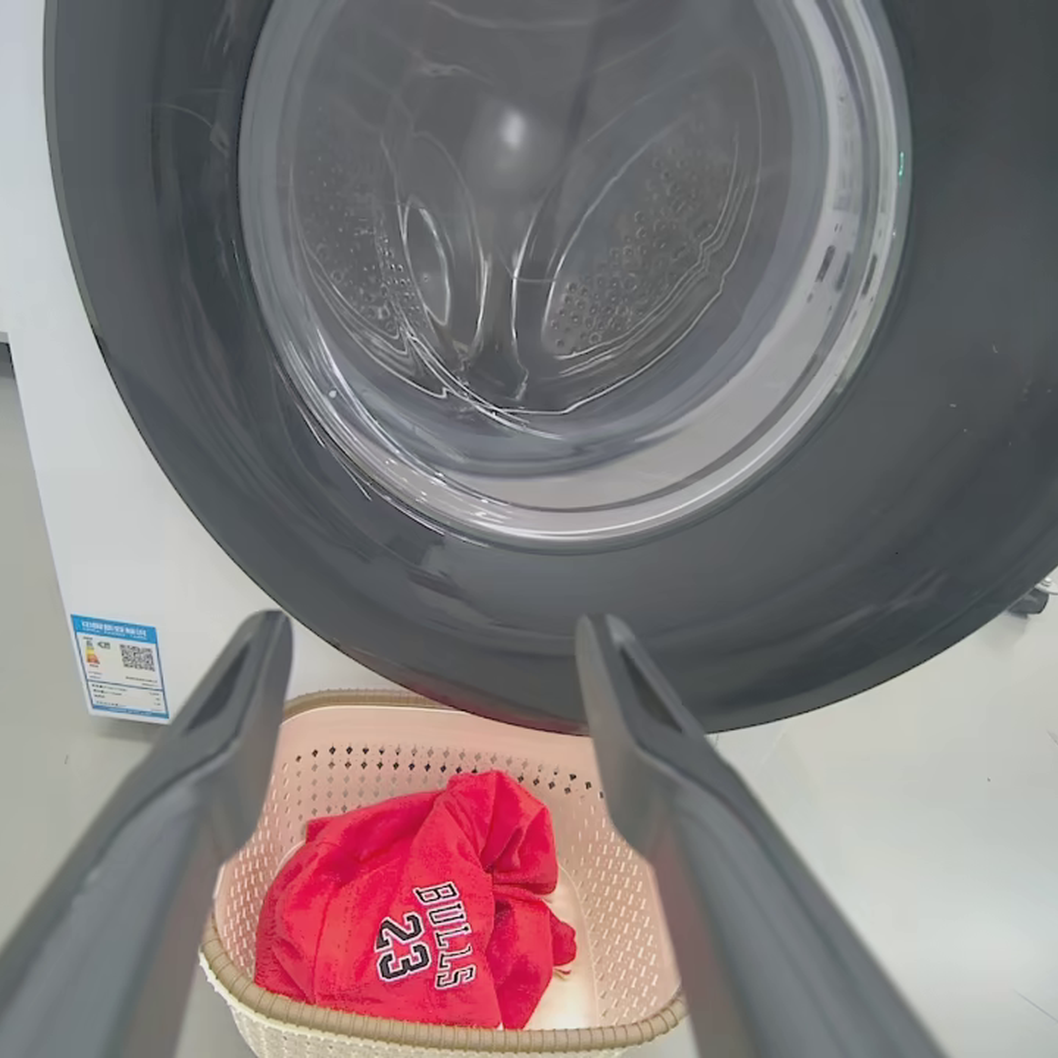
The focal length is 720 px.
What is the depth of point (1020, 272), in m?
0.225
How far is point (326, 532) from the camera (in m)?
0.395
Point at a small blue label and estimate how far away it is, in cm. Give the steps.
Pixel: (116, 644)
Endpoints: (82, 672), (159, 660)
Size in the image = √((159 − 82)² + (672 − 660)²) = 78 px
Real size ≈ 6.1 cm
Distance = focal length × real size ÷ size in the image = 720 × 6.1 ÷ 78 = 56.3 cm
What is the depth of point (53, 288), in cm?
38.0
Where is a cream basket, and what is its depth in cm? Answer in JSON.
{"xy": [371, 744], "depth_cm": 49.4}
